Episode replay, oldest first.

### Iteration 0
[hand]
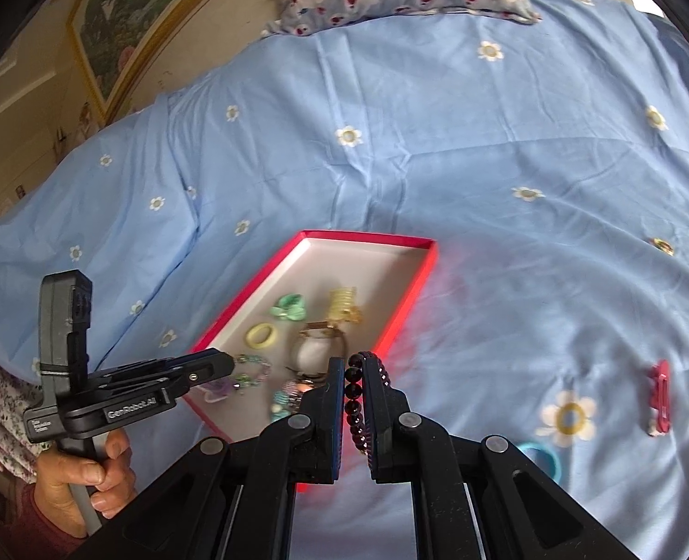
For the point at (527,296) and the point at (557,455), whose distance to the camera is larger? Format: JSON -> {"result": "point at (527,296)"}
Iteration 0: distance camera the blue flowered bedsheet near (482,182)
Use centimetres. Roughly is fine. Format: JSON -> {"result_cm": 38}

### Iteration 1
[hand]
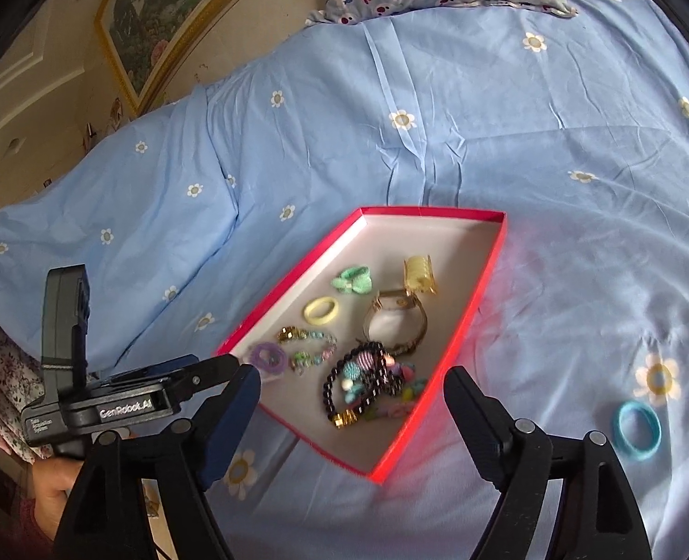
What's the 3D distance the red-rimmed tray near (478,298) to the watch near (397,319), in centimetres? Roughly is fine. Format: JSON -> {"result_cm": 8}

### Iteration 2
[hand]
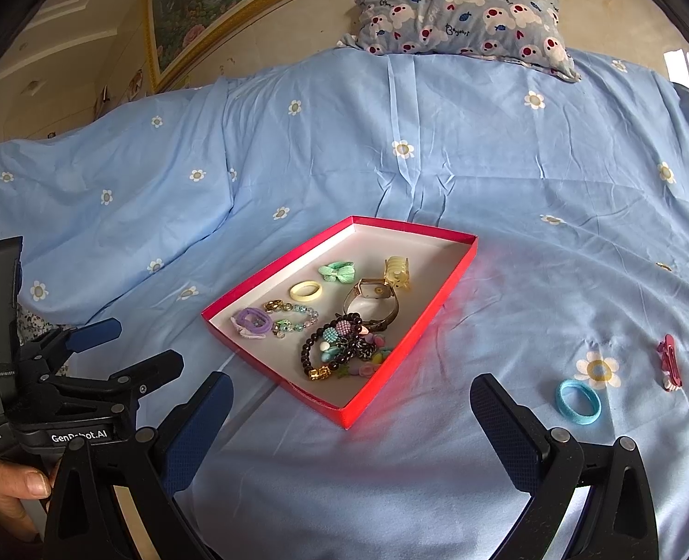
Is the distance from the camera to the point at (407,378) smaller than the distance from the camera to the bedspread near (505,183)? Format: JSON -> {"result": true}
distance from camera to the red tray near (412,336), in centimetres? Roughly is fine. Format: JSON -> {"result_cm": 22}
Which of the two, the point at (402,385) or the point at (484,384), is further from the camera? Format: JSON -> {"result": "point at (402,385)"}
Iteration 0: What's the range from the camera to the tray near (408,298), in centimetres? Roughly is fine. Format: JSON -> {"result_cm": 26}
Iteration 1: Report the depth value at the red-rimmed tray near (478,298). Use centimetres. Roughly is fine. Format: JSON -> {"result_cm": 21}
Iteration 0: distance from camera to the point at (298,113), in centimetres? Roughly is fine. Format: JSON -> {"result_cm": 50}
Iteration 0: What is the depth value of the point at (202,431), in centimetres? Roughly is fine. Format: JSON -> {"result_cm": 25}
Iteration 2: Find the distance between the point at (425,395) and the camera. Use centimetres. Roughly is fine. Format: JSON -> {"result_cm": 19}
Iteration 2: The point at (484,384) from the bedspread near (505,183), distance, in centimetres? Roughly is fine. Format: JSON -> {"result_cm": 50}
